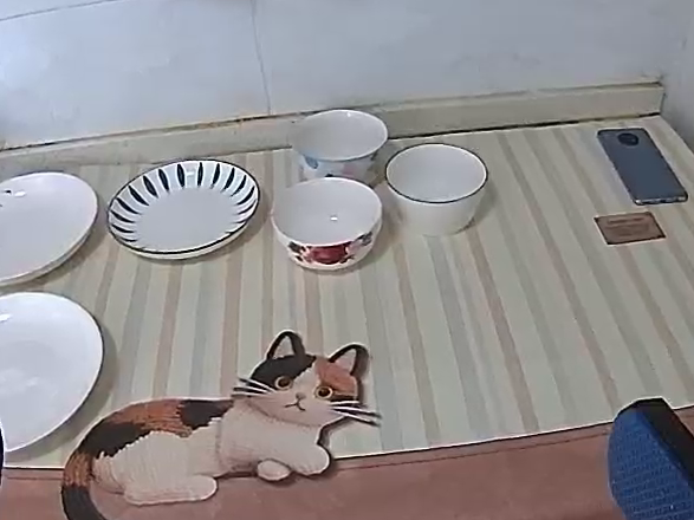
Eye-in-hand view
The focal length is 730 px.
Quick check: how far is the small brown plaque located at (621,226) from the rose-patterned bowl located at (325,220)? approx. 33.2 centimetres
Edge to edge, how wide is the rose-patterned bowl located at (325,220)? approx. 11.1 centimetres
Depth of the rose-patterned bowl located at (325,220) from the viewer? approx. 78.6 centimetres
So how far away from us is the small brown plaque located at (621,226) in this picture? approx. 76.4 centimetres
